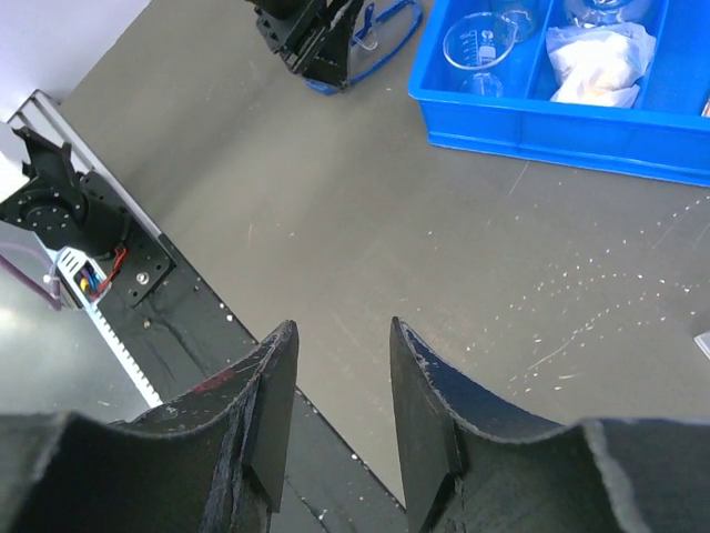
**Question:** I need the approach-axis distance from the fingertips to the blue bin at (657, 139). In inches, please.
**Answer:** 7.6 in along the approach axis.

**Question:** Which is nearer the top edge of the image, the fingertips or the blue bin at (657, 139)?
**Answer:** The blue bin at (657, 139) is closer to the top edge than the fingertips.

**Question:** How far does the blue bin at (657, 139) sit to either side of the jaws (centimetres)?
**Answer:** Around 22.5 cm to the right.

